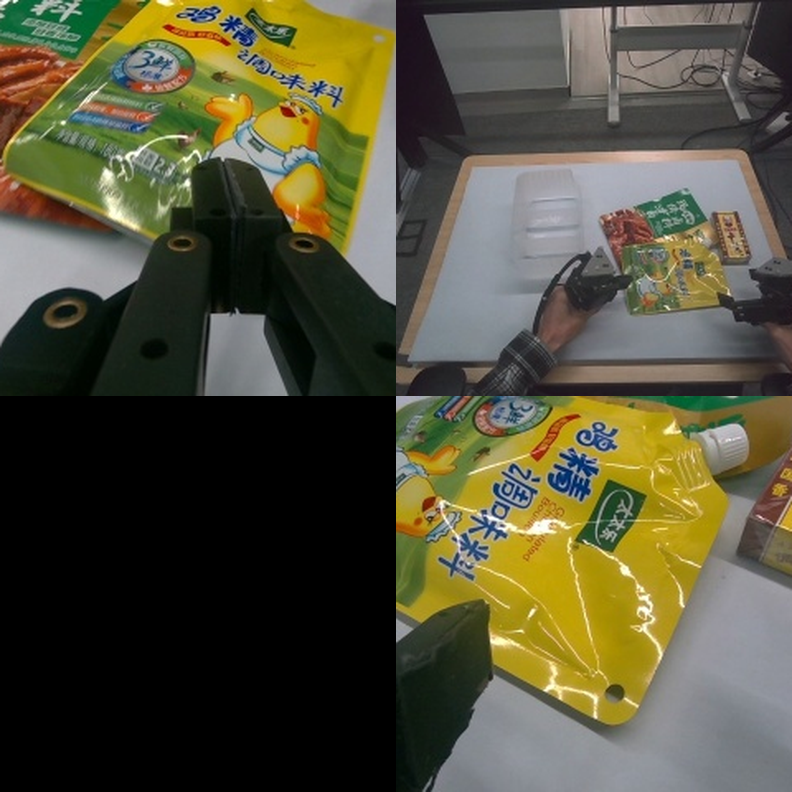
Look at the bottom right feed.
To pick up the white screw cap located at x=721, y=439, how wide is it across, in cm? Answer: 2.0
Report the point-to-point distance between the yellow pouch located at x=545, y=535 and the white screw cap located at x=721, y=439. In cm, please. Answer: 9.1
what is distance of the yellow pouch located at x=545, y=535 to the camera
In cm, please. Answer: 15.5
